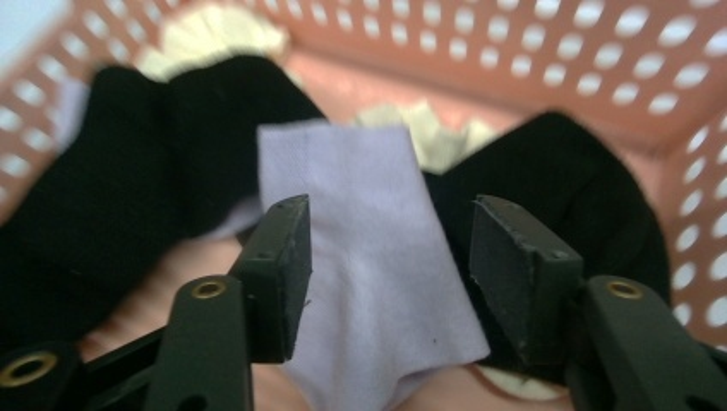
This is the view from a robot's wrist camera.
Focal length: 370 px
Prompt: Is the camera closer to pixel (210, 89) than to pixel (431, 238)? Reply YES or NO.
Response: NO

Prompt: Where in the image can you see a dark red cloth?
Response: I can't tell, because I don't see any dark red cloth.

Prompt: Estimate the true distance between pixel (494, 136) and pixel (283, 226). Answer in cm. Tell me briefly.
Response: Around 12 cm.

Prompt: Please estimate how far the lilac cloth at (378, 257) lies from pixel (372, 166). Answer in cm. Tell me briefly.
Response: Best guess: 4 cm.

